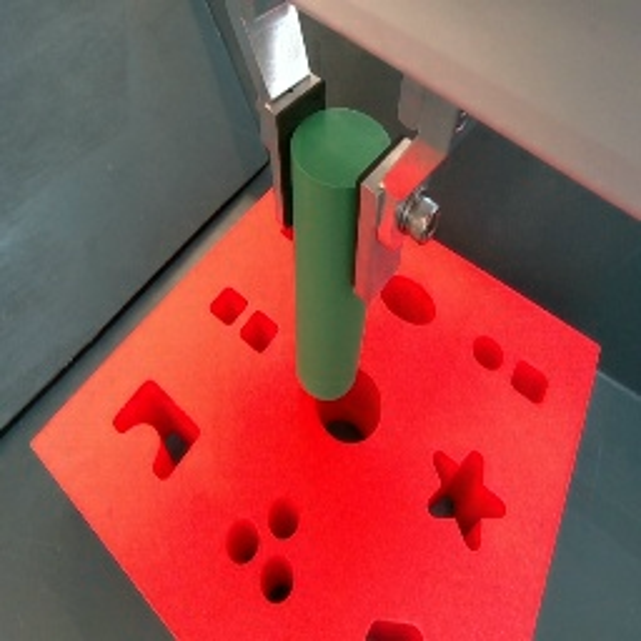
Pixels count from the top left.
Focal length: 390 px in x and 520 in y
How far would I have to move to get from pixel (189,517) to pixel (356,509) in a straight line?
A: 163 mm
B: 78 mm
C: 113 mm
D: 54 mm
B

Kindly provide the distance between pixel (256,449) and pixel (126,537).
A: 16 mm
B: 41 mm
C: 26 mm
D: 65 mm
D

Depth to pixel (537,36), please.
A: 30 mm
B: 60 mm
B

Straight-line distance, pixel (537,36) to pixel (299,386)?
A: 170 mm
B: 118 mm
A

Give the depth of pixel (356,509) relative to the camera.
A: 356 mm
B: 1333 mm
C: 688 mm
D: 184 mm
D

depth from camera for pixel (634,326)
A: 504 mm
B: 972 mm
C: 262 mm
C

